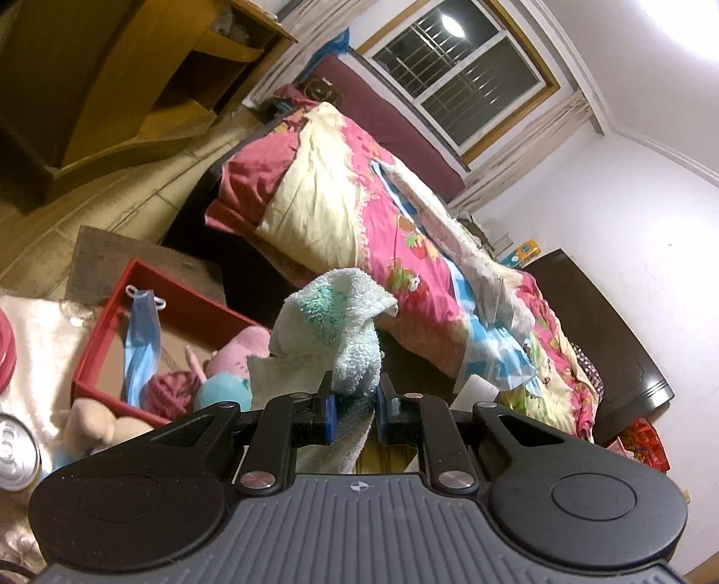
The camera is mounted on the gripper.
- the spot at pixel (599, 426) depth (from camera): 135 centimeters
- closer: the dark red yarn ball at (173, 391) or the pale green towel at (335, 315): The pale green towel
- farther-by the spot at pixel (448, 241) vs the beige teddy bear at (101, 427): 67 centimeters
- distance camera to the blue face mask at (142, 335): 34 centimeters
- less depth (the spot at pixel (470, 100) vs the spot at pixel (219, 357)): The spot at pixel (219, 357)
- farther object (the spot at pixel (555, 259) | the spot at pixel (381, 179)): The spot at pixel (555, 259)
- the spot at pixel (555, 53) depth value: 209 centimeters
